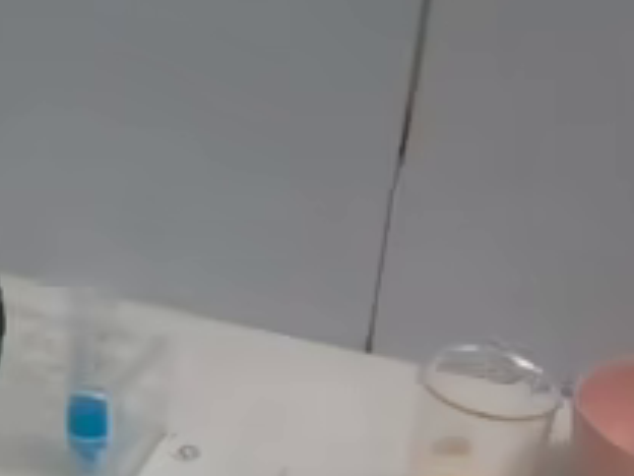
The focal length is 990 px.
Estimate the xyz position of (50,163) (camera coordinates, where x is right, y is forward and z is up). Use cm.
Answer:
(-21.2, 79.1, 5.8)

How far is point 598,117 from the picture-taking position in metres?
0.682

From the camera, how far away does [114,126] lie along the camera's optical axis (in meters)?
0.768

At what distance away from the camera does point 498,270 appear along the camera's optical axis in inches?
28.91

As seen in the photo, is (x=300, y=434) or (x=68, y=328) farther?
(x=68, y=328)

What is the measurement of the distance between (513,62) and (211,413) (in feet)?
1.019

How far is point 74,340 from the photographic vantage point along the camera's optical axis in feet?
2.373

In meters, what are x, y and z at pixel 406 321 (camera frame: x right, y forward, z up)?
(0.069, 0.765, -0.066)

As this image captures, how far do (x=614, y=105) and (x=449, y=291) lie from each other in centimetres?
17.5

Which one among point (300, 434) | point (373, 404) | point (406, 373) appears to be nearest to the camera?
point (300, 434)

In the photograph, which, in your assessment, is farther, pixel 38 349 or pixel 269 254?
pixel 269 254

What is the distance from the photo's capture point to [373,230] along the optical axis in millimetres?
747

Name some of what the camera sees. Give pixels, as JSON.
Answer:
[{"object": "beaker", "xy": [473, 456]}]

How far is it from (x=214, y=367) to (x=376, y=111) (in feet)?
0.717

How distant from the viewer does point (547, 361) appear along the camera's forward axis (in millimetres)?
750

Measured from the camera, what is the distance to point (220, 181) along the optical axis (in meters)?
0.763

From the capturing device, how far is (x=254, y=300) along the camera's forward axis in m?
0.789

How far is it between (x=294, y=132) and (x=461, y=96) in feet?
0.405
